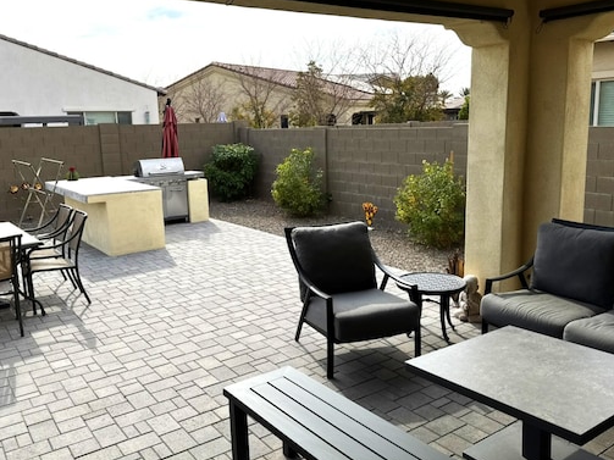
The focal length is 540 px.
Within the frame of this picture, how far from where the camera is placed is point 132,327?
5132mm

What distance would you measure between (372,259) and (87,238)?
576cm

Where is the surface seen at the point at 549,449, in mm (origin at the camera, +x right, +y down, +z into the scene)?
(1286, 1163, 2991)

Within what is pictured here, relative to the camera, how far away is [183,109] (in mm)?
24901

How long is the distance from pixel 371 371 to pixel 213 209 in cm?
823

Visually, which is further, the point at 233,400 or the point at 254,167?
the point at 254,167

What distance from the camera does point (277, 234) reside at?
9417mm

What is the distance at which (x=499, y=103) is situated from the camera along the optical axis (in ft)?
16.6

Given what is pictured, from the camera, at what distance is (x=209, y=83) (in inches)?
949

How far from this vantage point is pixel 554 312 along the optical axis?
13.1ft

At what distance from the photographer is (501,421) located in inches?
136

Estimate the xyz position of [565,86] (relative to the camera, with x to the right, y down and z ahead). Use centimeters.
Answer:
(230, -129, 491)

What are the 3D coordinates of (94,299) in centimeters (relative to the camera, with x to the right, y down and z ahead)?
(-236, 77, 596)

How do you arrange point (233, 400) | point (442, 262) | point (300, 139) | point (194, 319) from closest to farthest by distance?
point (233, 400) < point (194, 319) < point (442, 262) < point (300, 139)

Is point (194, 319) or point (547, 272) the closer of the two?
point (547, 272)

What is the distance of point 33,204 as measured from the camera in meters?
10.4

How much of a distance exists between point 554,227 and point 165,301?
3.87 meters

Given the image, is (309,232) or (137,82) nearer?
(309,232)

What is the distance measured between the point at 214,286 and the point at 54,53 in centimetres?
1278

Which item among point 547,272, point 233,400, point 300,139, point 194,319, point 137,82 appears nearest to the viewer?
point 233,400

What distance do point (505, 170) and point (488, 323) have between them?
1.55 m

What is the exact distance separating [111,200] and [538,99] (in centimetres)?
568

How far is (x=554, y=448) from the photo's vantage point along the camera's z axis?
10.2ft
